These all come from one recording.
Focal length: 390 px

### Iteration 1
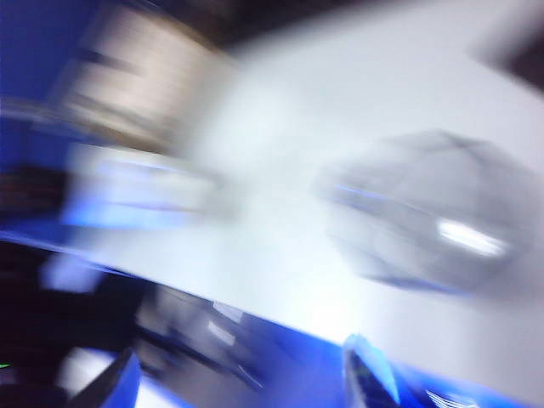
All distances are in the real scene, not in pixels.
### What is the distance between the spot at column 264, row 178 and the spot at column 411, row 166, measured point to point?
About 0.162 meters.

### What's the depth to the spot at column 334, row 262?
About 0.320 meters.


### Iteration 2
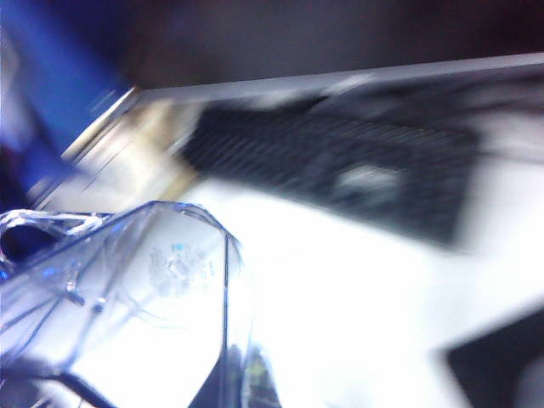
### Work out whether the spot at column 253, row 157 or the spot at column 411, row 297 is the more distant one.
The spot at column 253, row 157.

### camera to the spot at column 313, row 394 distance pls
About 0.377 meters.

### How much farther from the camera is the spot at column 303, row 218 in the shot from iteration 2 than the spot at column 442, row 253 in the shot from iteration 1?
0.215 meters.

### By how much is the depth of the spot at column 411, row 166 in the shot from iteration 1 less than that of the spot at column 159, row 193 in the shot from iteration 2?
0.275 meters.

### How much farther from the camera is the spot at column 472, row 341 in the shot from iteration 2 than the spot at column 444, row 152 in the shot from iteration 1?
0.049 meters.

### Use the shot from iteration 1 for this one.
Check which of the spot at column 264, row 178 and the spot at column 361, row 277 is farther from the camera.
The spot at column 264, row 178.

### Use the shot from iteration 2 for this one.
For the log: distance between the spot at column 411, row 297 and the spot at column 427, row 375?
About 0.070 meters.

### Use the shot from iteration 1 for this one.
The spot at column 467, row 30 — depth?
About 0.312 meters.

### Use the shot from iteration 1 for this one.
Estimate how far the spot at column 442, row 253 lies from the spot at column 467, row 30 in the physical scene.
About 0.184 meters.

